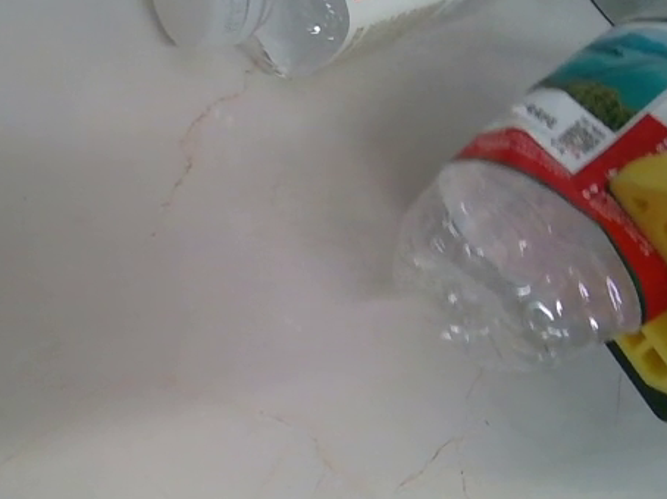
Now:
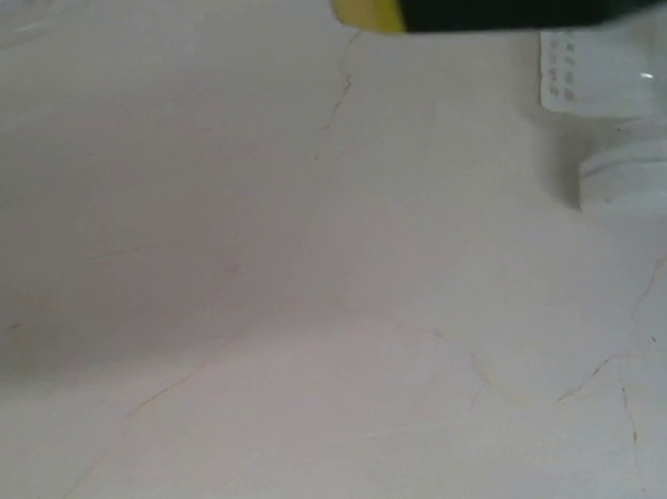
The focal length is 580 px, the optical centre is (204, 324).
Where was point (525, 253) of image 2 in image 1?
[365, 337]
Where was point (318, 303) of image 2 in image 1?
[150, 385]
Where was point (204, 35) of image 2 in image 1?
[37, 104]
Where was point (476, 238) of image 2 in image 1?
[317, 321]
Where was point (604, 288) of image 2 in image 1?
[440, 373]
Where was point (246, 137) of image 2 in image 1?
[77, 209]
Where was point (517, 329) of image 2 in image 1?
[359, 413]
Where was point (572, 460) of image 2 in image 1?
out of view
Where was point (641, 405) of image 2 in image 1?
[478, 488]
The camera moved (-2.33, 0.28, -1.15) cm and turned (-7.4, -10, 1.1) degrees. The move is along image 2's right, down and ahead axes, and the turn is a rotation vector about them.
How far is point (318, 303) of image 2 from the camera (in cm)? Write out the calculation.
Match in image 1: (150, 385)
Lens distortion: small
With the camera's turn undone = (150, 385) rotated by (7.4, 10, -1.1) degrees = (252, 310)
Disparity in x = 252 - 318 = -66 px
Pixels from centre = 252 - 204 = 48 px
Depth = (focal length * move right - pixels from centre * move ahead) / disparity = (580 * (-2.33) - 48 * (-1.15)) / (-66) = (-1351.4 - (-55.2)) / (-66) = -1296.2 / (-66) = 19.6 cm
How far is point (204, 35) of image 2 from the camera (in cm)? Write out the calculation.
Match in image 1: (37, 104)
Lens distortion: small
With the camera's turn undone = (37, 104) rotated by (7.4, 10, -1.1) degrees = (131, 26)
Disparity in x = 131 - 204 = -73 px
Pixels from centre = 131 - 204 = -73 px
Depth = (focal length * move right - pixels from centre * move ahead) / disparity = (580 * (-2.33) - (-73) * (-1.15)) / (-73) = (-1351.4 - 83.95) / (-73) = -1435.35 / (-73) = 19.7 cm
